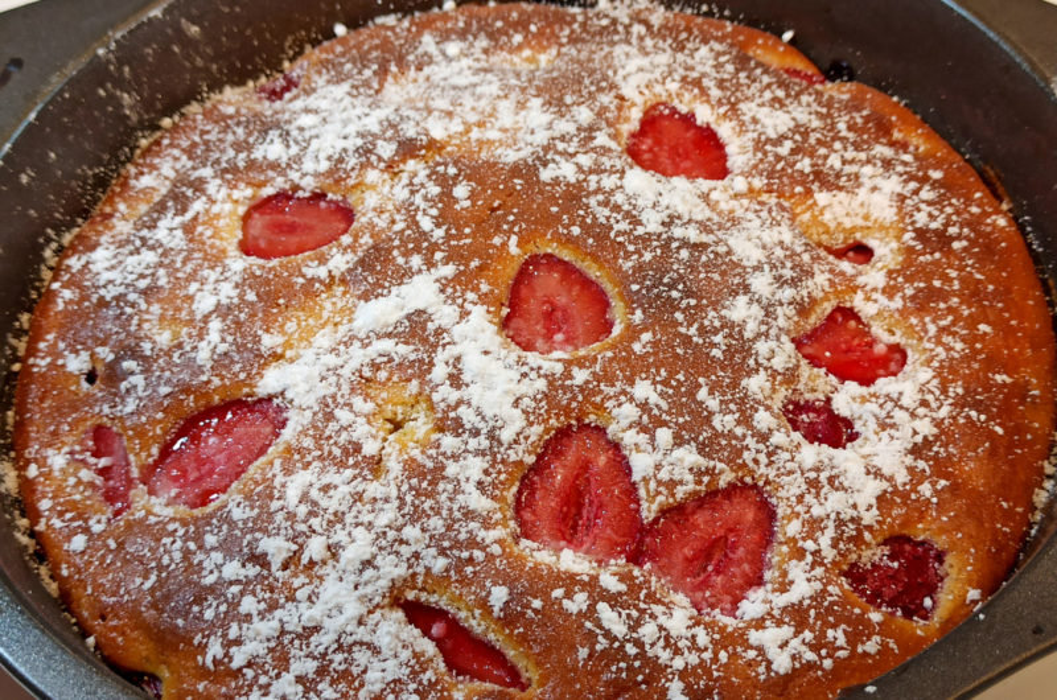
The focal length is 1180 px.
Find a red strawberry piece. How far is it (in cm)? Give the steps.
Pixel: (214, 451)
Edges: (151, 494), (279, 404)
Span in pixels = √((279 - 151)² + (494 - 404)²) = 156 px
Physical span ≈ 3.6 cm
Distance = focal length · physical span / span in pixels = 1180 · 3.6 / 156 = 27.2 cm
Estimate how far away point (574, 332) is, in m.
0.279
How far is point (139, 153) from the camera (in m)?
0.323
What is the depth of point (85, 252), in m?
0.302
